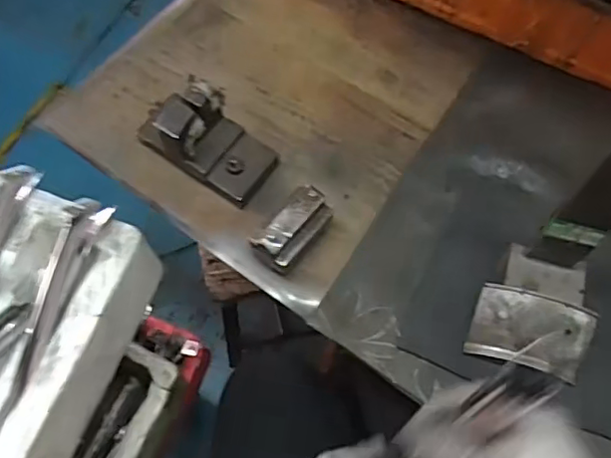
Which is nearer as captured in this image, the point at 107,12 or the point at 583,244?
the point at 583,244

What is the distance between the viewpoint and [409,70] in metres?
0.637

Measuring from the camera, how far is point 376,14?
0.667 metres

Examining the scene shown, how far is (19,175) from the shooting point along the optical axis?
43.0 cm

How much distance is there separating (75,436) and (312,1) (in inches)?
19.93

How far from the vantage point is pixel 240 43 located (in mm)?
655

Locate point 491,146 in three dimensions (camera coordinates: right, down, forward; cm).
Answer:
(18.2, -8.0, 58.5)

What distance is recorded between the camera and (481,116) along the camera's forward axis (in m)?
0.601

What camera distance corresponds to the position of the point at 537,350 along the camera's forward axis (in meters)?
0.471

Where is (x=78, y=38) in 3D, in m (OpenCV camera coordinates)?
(-0.636, -0.535, 1.654)

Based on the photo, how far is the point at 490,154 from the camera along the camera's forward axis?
581 millimetres

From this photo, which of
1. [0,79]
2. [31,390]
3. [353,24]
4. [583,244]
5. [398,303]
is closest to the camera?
[31,390]

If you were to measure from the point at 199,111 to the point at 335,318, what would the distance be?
22.0 centimetres

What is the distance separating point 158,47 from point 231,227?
238 millimetres

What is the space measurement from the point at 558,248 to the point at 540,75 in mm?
247

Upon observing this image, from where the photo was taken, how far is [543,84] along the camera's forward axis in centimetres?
61.8

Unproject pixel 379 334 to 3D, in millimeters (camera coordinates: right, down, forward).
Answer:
(64, 91, 514)

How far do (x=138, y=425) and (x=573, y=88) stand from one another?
561 mm

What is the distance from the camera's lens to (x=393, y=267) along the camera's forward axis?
0.539 m

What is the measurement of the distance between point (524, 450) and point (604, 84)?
41.2 cm

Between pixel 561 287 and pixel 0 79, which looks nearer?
pixel 561 287

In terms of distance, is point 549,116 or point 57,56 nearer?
point 549,116

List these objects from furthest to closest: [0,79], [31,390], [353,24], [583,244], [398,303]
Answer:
[0,79]
[353,24]
[398,303]
[583,244]
[31,390]
